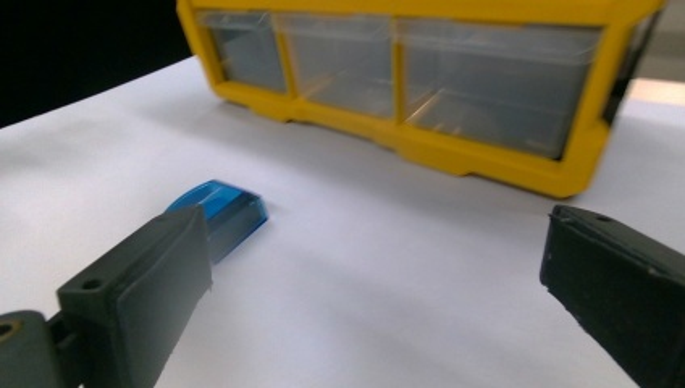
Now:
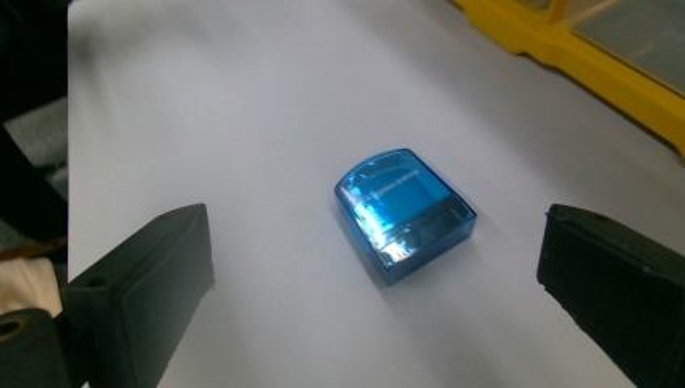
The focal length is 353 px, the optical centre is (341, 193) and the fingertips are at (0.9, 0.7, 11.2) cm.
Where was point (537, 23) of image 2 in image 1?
[286, 100]
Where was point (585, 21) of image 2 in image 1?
[310, 93]
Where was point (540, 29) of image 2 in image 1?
[289, 103]
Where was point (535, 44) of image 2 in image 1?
[289, 111]
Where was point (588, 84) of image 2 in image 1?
[326, 124]
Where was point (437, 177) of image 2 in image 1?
[233, 188]
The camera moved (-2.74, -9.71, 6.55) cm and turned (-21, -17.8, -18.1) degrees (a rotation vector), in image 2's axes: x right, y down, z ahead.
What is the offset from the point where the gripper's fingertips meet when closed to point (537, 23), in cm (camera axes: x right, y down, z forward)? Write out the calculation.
Same point in image 1: (286, 100)
Lens distortion: small
Corrected for the turn = (286, 100) rotated by (21, 17.8, 18.1) degrees = (459, -60)
Parallax in y = -60 - 23 = -83 px
Pixels from centre = -60 - 193 = -253 px
Depth = (focal length * move down - pixels from centre * move ahead) / parallax = (353 * (-9.71) - (-253) * 6.55) / (-83) = (-3427.63 - (-1657.15)) / (-83) = -1770.48 / (-83) = 21.3 cm
Right of the camera ~ 11.9 cm
Down from the camera ~ -10.4 cm
From the fingertips = (right, down, depth) - fingertips = (11.9, -10.4, 21.3) - (0.9, 0.7, 11.2) = (11.0, -11.1, 10.1) cm
Between the fingers? no
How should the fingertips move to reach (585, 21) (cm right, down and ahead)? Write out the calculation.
Same point in image 1: (310, 93)
Lens distortion: small
Corrected for the turn = (310, 93) rotated by (21, 17.8, 18.1) degrees = (491, -64)
Parallax in x = 491 - 585 = -94 px
Pixels from centre = 491 - 341 = 150 px
Depth = (focal length * move right - pixels from centre * move ahead) / parallax = (353 * (-2.74) - 150 * 6.55) / (-94) = (-967.22 - 982.5) / (-94) = -1949.72 / (-94) = 20.7 cm
Right of the camera ~ 14.5 cm
Down from the camera ~ -10.2 cm
From the fingertips = (right, down, depth) - fingertips = (14.5, -10.2, 20.7) - (0.9, 0.7, 11.2) = (13.6, -10.9, 9.5) cm
Between the fingers? no
